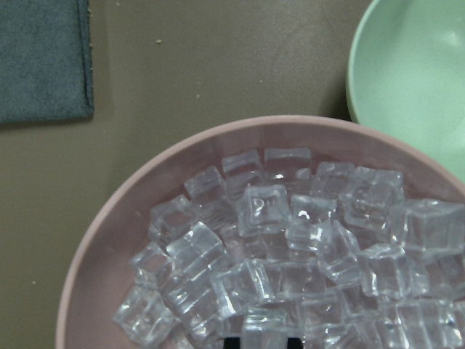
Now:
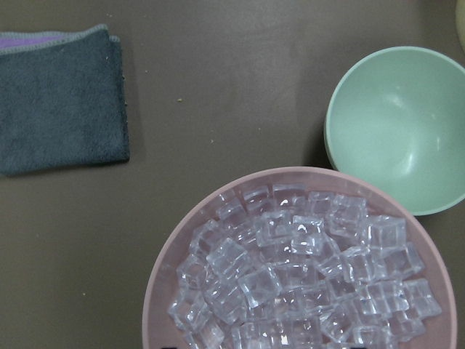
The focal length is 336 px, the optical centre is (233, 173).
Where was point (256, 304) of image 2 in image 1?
[234, 314]
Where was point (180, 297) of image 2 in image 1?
[135, 299]
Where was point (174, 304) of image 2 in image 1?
[124, 307]
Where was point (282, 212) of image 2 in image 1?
[277, 188]
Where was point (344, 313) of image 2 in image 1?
[360, 338]
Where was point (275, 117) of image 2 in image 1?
[283, 66]
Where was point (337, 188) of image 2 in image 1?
[360, 156]
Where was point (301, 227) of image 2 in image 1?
[303, 212]
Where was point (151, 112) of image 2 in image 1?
[122, 57]
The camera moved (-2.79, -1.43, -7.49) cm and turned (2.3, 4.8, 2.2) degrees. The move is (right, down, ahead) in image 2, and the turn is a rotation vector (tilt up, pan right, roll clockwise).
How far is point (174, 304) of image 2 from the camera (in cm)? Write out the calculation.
Match in image 1: (124, 307)
Lens distortion: small
Without the rotation = (124, 307) rotated by (-2.3, -4.8, -2.2) degrees = (96, 332)
Parallax in x = 96 - 174 = -78 px
Pixels from centre = 96 - 233 = -137 px
Depth = (focal length · move right - pixels from centre · move ahead) / parallax = (336 · (-2.79) - (-137) · (-7.49)) / (-78) = (-937.44 - 1026.13) / (-78) = -1963.57 / (-78) = 25.2 cm
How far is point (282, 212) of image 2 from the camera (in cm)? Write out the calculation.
Match in image 1: (277, 188)
Lens distortion: small
Without the rotation = (277, 188) rotated by (-2.3, -4.8, -2.2) degrees = (249, 200)
Parallax in x = 249 - 282 = -33 px
Pixels from centre = 249 - 233 = 16 px
Depth = (focal length · move right - pixels from centre · move ahead) / parallax = (336 · (-2.79) - 16 · (-7.49)) / (-33) = (-937.44 - (-119.84)) / (-33) = -817.6 / (-33) = 24.8 cm
